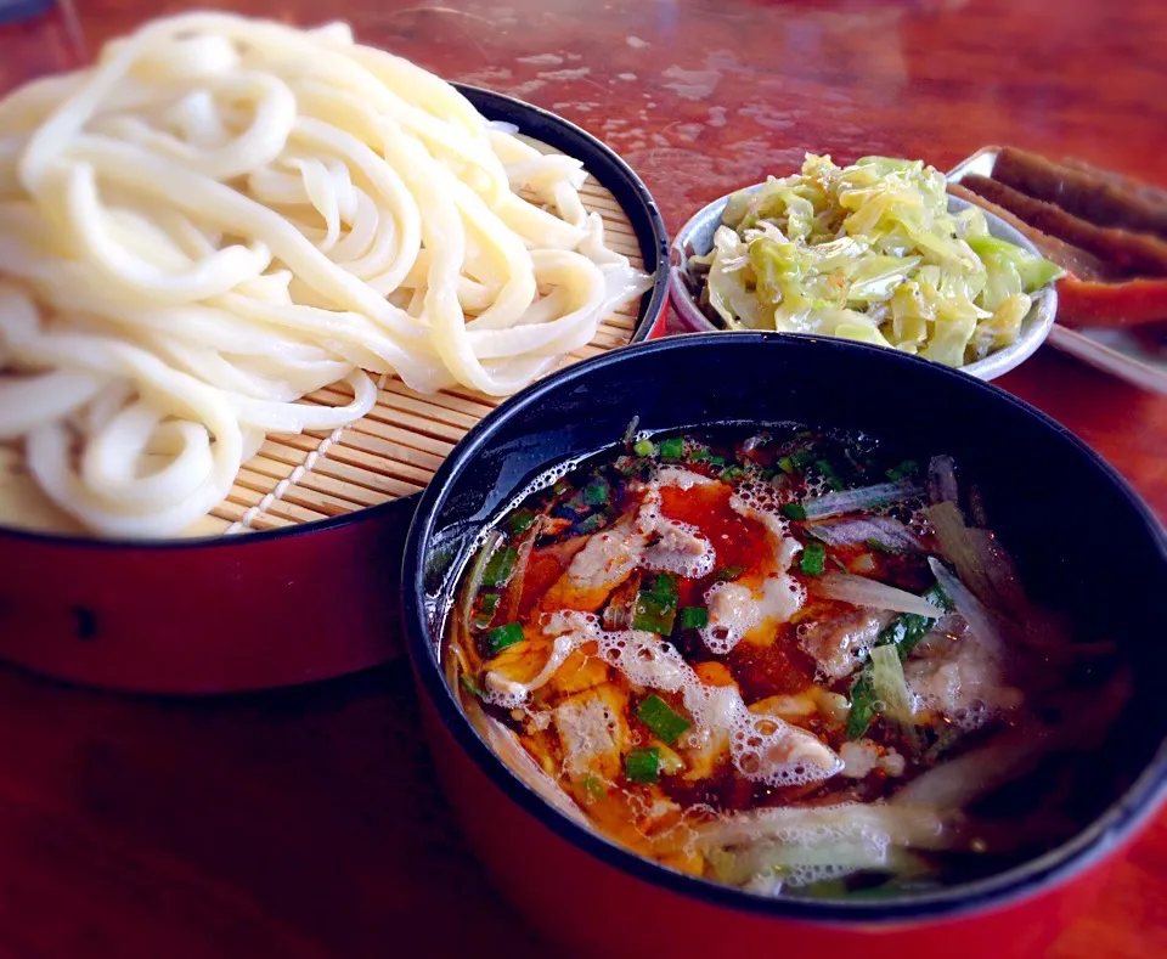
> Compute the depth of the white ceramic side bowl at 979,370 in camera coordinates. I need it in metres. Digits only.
0.366
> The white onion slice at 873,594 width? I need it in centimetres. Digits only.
0.6
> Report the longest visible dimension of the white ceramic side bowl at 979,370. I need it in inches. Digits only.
4.1
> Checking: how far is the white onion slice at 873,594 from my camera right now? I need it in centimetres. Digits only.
28.3
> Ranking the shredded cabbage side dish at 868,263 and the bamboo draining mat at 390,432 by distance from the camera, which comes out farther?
shredded cabbage side dish
